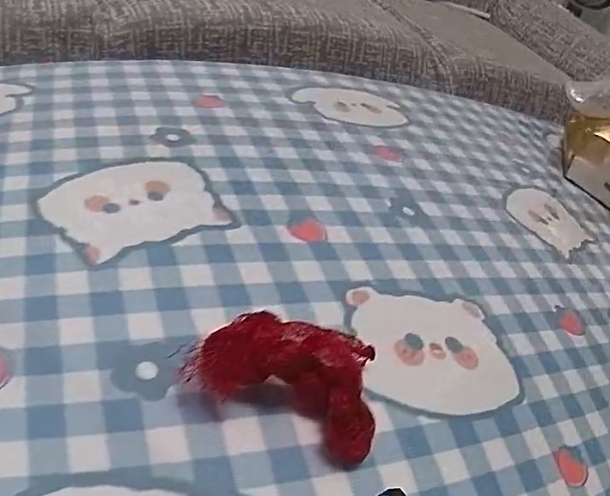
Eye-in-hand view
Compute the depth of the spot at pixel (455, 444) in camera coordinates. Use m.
Estimated at 0.222 meters.

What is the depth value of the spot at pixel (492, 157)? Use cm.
Roughly 49.1 centimeters.

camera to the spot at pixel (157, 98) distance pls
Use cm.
Maybe 39.7 centimeters.

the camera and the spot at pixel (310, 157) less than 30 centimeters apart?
no

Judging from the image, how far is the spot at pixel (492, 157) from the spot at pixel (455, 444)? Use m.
Looks like 0.341 meters.

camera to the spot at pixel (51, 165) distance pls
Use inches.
Looks like 11.7 inches.

